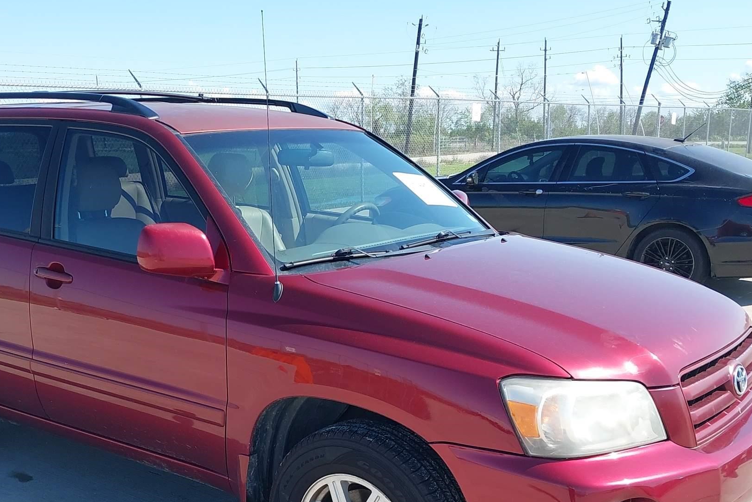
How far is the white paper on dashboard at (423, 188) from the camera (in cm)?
459.0
